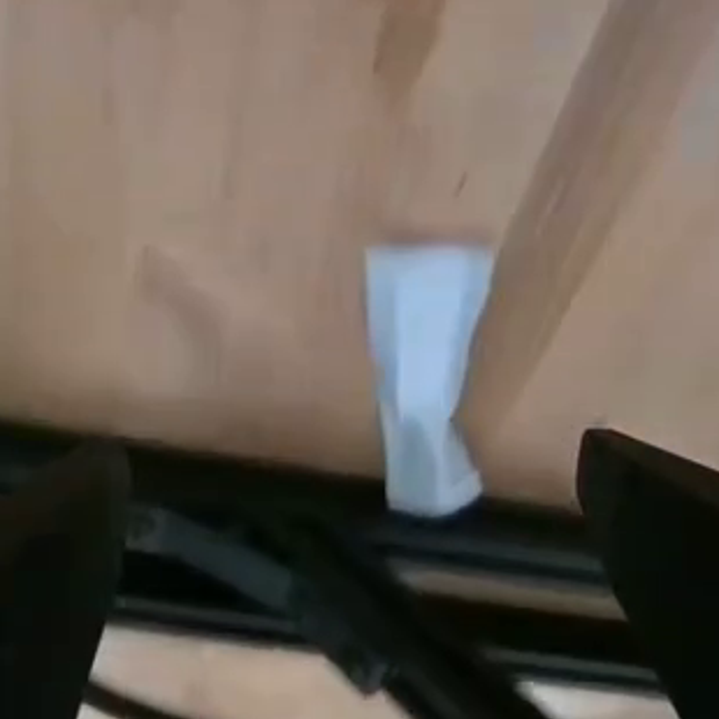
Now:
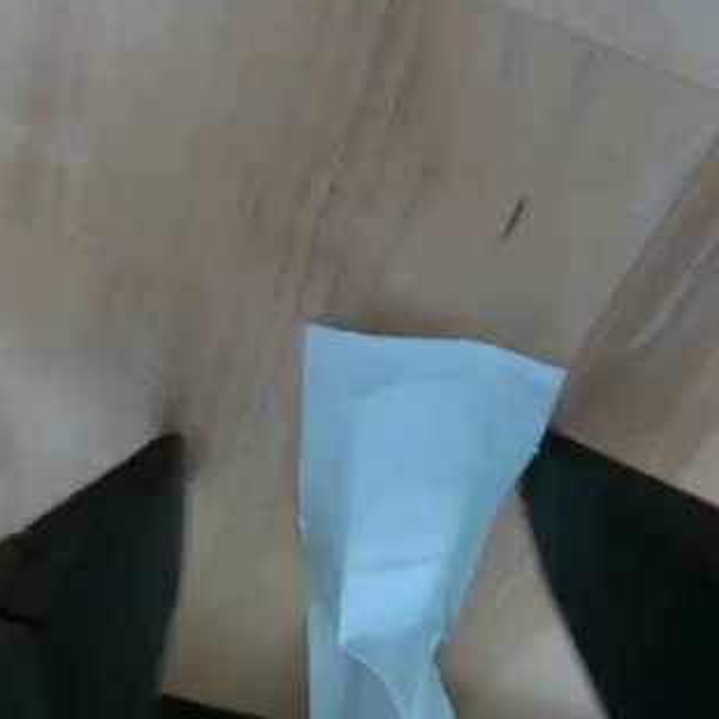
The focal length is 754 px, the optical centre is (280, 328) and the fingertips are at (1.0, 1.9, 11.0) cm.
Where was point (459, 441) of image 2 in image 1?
[449, 293]
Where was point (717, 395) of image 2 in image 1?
[576, 269]
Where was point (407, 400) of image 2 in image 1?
[419, 280]
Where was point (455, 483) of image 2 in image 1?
[448, 321]
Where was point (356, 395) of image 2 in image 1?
[394, 274]
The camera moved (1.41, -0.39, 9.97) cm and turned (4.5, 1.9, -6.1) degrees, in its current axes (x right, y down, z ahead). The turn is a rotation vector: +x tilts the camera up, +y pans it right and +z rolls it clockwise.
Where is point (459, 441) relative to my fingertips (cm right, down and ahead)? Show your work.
Match in image 1: (449, 293)
Lens distortion: small
Without the rotation = (449, 293) rotated by (-4.5, -1.9, 6.1) degrees = (423, 369)
Disparity in y = 369 - 441 = -72 px
Pixels from centre = 369 - 328 = 41 px
Depth = (focal length * move down - pixels from centre * move ahead) / disparity = (754 * (-0.39) - 41 * 9.97) / (-72) = (-294.06 - 408.77) / (-72) = -702.83 / (-72) = 9.8 cm
Right of the camera = (x - centre x) * depth / focal length = (459 - 280) * 9.8 / 754 = 2.3 cm
Down from the camera = (y - centre y) * depth / focal length = (441 - 328) * 9.8 / 754 = 1.5 cm
Offset = (right, down, depth) - fingertips = (2.3, 1.5, 9.8) - (1.0, 1.9, 11.0) = (1.3, -0.4, -1.2) cm
Would the fingertips close on that exact spot? yes
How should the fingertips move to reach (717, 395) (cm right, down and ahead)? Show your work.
Match in image 1: (576, 269)
Lens distortion: small
Without the rotation = (576, 269) rotated by (-4.5, -1.9, 6.1) degrees = (549, 359)
Disparity in x = 549 - 717 = -168 px
Pixels from centre = 549 - 280 = 269 px
Depth = (focal length * move right - pixels from centre * move ahead) / disparity = (754 * 1.41 - 269 * 9.97) / (-168) = (1063.14 - 2681.93) / (-168) = -1618.79 / (-168) = 9.6 cm
Right of the camera = (x - centre x) * depth / focal length = (717 - 280) * 9.6 / 754 = 5.6 cm
Down from the camera = (y - centre y) * depth / focal length = (395 - 328) * 9.6 / 754 = 0.9 cm
Offset = (right, down, depth) - fingertips = (5.6, 0.9, 9.6) - (1.0, 1.9, 11.0) = (4.6, -1.0, -1.4) cm
Would the fingertips close on that exact spot? maybe
